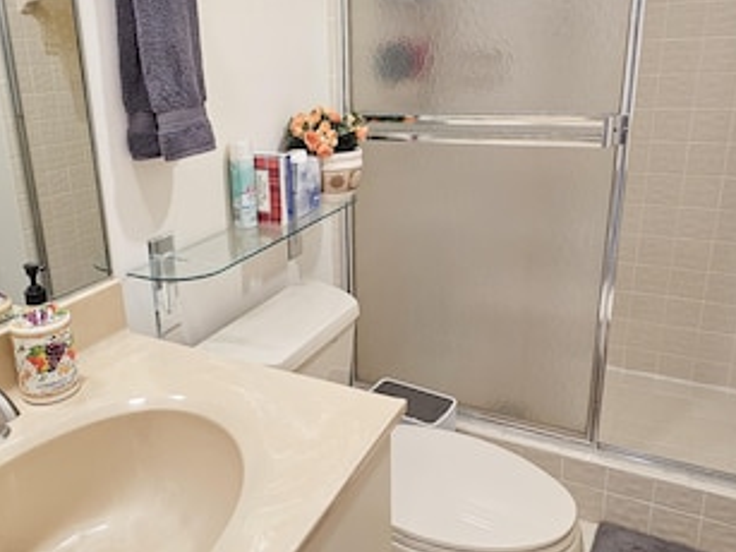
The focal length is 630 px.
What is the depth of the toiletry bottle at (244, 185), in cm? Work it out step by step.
Endpoints: (239, 143), (246, 228)
True span ≈ 20.0 cm
Span in pixels = sqrt((246 - 239)^2 + (228 - 143)^2) = 85 px
Depth = focal length * true span / span in pixels = 630 * 20.0 / 85 = 148.2 cm
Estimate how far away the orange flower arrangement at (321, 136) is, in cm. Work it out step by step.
Endpoints: (287, 125), (364, 141)
True span ≈ 20.1 cm
Span in pixels = sqrt((364 - 287)^2 + (141 - 125)^2) = 79 px
Depth = focal length * true span / span in pixels = 630 * 20.1 / 79 = 160.3 cm
